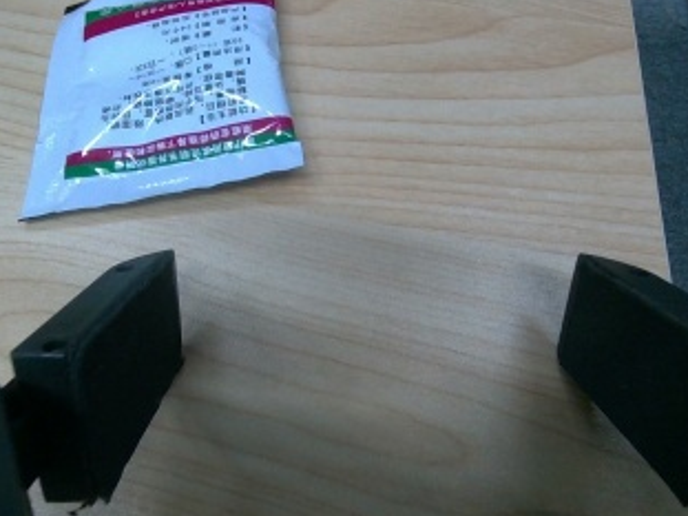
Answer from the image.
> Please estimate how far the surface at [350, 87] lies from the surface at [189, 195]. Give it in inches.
2 in.
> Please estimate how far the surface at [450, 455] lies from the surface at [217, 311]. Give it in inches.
2 in.
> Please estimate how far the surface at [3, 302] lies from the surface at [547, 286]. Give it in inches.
5 in.
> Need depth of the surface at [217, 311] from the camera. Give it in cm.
10 cm.
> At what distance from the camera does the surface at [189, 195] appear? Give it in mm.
118 mm.
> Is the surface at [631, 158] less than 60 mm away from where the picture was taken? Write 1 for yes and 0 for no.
0
